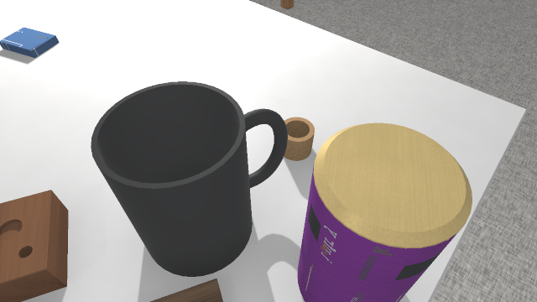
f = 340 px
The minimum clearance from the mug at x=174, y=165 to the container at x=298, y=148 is 3.0 cm.
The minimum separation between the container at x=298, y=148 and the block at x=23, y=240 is 18.2 cm.
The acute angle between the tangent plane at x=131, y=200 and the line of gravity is 0°.
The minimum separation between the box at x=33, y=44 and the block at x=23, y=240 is 24.6 cm.
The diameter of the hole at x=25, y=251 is 0.8 cm.
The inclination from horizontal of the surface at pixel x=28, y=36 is 0°.
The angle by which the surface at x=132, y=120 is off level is 90°.
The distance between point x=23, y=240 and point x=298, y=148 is 20.8 cm.
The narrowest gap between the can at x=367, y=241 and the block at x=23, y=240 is 15.7 cm.
